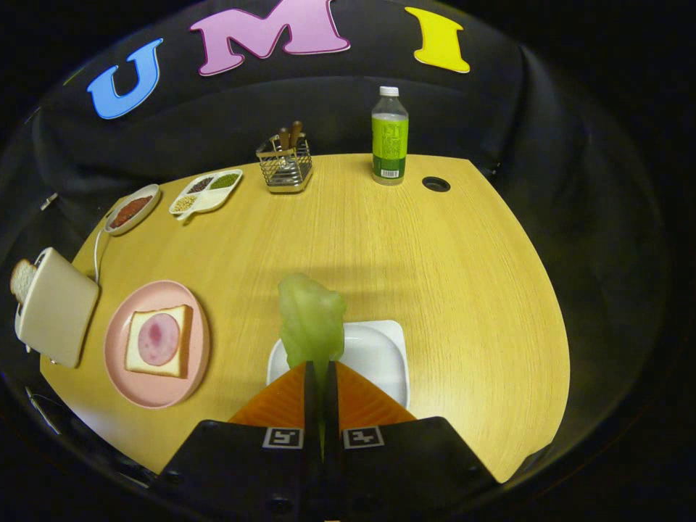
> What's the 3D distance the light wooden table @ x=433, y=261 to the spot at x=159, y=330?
14.6 inches.
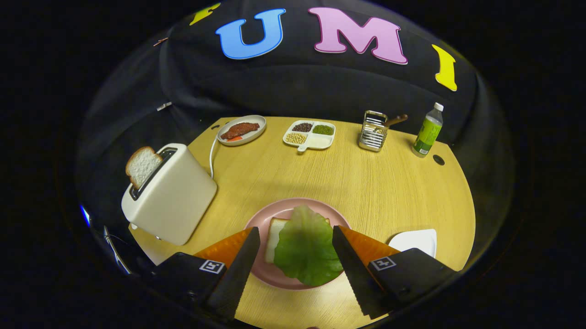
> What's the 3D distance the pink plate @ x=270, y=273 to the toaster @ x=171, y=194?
9.6 inches.
